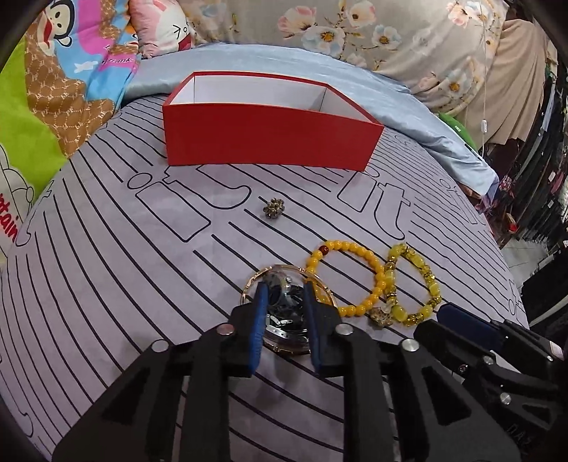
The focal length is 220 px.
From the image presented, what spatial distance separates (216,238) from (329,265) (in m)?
0.084

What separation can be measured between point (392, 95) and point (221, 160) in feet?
2.944

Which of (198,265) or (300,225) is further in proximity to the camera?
(300,225)

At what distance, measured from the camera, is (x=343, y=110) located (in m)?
0.280

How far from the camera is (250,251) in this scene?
0.151m

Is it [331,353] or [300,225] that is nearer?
[331,353]

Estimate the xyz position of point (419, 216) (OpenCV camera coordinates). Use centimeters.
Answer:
(15.9, -1.6, 22.2)

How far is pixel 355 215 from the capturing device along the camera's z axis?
0.647 ft

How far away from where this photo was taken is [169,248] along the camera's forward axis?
0.138 meters

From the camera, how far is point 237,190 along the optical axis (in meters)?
0.186

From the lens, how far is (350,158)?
0.763ft

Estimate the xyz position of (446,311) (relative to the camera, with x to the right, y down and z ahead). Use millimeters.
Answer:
(115, 57, 115)

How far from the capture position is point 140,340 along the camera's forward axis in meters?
0.095

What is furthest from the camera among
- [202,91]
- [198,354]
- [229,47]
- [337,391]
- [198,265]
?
[229,47]

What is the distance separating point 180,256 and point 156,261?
0.059ft

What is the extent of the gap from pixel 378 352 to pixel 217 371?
0.184 ft

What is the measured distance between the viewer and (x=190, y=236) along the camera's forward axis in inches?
5.81
